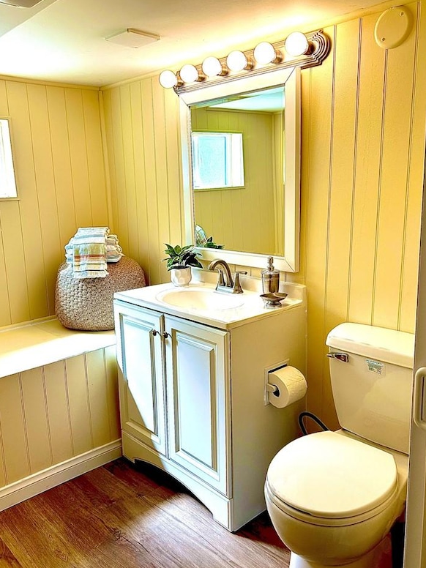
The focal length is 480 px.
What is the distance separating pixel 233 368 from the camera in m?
1.93

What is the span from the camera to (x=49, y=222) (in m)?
3.05

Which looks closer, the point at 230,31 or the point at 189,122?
the point at 230,31

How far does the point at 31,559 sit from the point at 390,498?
1430mm

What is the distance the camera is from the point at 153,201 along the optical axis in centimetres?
291

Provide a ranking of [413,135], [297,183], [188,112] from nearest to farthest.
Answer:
[413,135] → [297,183] → [188,112]

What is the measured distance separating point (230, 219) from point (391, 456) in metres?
1.31

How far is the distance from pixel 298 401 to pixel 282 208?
0.89 meters

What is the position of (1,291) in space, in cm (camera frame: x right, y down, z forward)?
(-127, 5, 288)

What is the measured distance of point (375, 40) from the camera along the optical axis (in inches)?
69.6

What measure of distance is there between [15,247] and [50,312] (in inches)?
19.1

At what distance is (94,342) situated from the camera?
2.62 meters

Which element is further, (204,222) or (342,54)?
(204,222)

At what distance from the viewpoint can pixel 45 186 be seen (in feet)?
9.83

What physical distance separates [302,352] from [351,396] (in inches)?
14.7

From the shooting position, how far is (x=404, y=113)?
5.73 feet

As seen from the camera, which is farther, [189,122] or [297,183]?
[189,122]

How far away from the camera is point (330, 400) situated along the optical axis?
2180 mm

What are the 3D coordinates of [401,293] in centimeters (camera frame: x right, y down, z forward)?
(73, 4, 187)

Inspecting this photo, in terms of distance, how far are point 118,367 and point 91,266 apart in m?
0.60

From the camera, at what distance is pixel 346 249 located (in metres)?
2.02

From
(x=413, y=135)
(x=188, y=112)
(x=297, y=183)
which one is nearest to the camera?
(x=413, y=135)

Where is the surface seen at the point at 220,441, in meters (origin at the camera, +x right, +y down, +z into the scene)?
(0.03, 0.66, 2.02)
